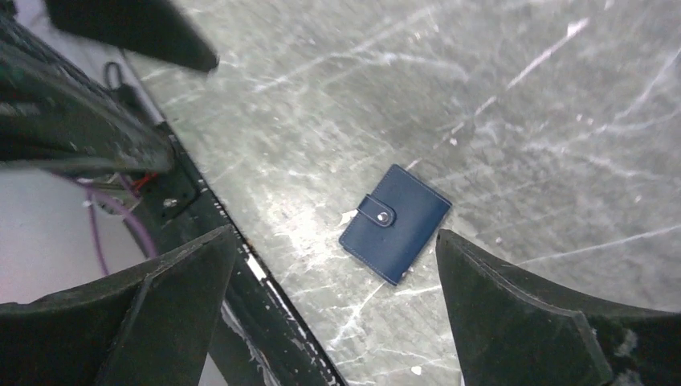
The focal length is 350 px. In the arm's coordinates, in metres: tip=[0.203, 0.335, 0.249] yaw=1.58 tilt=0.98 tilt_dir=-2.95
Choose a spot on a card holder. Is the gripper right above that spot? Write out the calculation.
Card holder: pixel (403, 211)
Going straight down, the gripper lands at: (400, 227)
Offset right in the image ≈ 0.004 m
Offset up in the image ≈ 0.017 m
Image right, in the arm's axes = (cos(yaw), sin(yaw)) = (cos(1.58), sin(1.58)) = (-0.009, 1.000)
Image up, in the arm's axes = (-sin(yaw), cos(yaw)) = (-1.000, -0.009)
Move = offset right · image right + offset up · image up = 0.004 · (-0.009, 1.000) + 0.017 · (-1.000, -0.009) = (-0.017, 0.004) m
Goal = tip + move = (0.203, 0.335) + (-0.017, 0.004) = (0.186, 0.339) m
Distance to move = √((-0.017)² + 0.004²) = 0.017 m
Lined up (within 0.02 m)? 0.017 < 0.02, so yes
